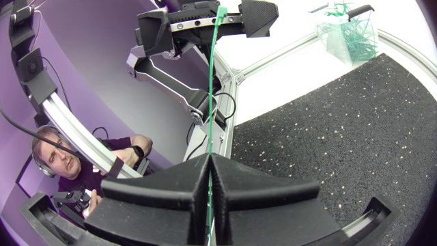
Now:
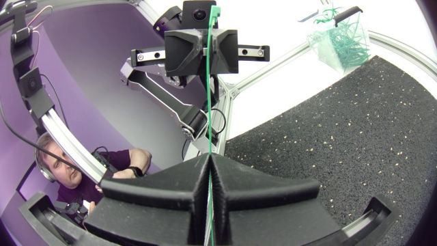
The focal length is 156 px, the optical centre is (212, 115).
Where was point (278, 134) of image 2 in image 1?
[288, 121]
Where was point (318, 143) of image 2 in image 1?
[329, 131]
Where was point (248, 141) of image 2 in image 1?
[257, 126]
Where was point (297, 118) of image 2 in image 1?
[307, 106]
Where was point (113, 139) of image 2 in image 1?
[114, 126]
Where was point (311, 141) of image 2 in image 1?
[322, 130]
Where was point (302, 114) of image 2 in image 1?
[312, 103]
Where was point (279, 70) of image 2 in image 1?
[286, 58]
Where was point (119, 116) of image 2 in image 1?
[119, 101]
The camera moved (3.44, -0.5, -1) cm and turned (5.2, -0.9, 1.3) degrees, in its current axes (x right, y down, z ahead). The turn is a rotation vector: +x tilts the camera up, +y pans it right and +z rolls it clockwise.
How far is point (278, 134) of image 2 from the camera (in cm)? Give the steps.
Same point in image 1: (288, 121)
Lens distortion: too large to triangulate
Depth by eye ≈ 36.6 cm
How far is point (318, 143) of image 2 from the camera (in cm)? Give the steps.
Same point in image 1: (329, 131)
Lens distortion: too large to triangulate
Depth by eye ≈ 25.9 cm
